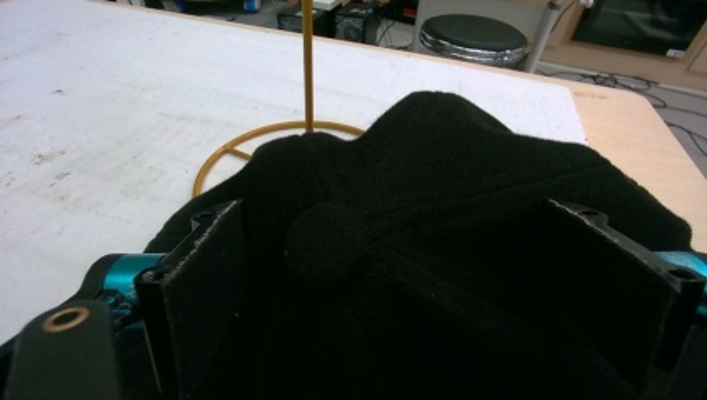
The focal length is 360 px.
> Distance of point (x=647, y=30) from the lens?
~81.1 in
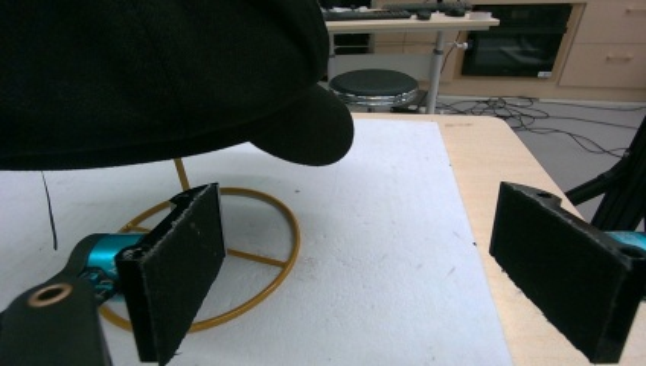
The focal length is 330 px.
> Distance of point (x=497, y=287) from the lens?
~9.2 in
